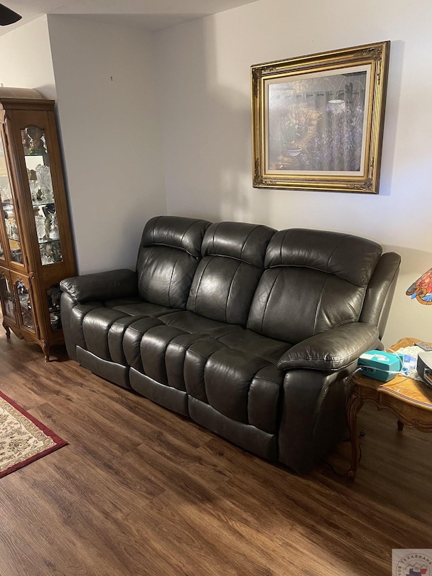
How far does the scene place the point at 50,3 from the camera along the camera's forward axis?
2.97 metres

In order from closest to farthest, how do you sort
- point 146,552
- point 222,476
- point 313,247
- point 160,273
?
1. point 146,552
2. point 222,476
3. point 313,247
4. point 160,273

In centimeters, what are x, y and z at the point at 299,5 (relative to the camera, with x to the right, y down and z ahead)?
(51, -174, 282)

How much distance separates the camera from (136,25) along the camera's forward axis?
3.61m

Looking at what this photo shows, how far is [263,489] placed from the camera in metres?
2.16

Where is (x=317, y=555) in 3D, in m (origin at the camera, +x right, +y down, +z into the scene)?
(0.40, 1.06, 1.80)

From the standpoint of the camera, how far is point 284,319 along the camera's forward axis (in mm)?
2735

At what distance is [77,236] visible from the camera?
3.63 meters

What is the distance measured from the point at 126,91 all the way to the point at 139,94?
0.13m

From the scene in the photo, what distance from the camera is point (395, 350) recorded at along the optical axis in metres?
2.32

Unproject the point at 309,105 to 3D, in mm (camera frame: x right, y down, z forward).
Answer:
(595, -1161, 2911)

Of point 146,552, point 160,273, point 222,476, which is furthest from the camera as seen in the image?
point 160,273

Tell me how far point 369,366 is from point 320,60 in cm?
187

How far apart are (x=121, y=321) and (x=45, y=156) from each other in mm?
1443

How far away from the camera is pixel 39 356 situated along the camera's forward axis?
12.2 ft

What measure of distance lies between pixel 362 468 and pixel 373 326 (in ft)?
2.35

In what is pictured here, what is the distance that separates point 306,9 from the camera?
2.79m

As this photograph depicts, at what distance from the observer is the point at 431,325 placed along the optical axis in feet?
8.67

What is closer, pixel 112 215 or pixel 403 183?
pixel 403 183

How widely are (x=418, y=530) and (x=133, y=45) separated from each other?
150 inches

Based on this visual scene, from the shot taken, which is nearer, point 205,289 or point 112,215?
point 205,289

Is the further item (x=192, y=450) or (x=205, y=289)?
(x=205, y=289)

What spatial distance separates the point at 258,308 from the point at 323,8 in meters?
1.83
